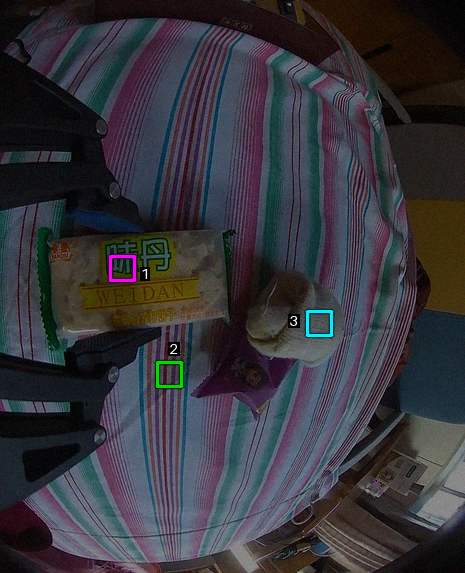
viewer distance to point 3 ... 120 mm.
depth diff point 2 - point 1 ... 33 mm.
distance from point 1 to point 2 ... 76 mm.
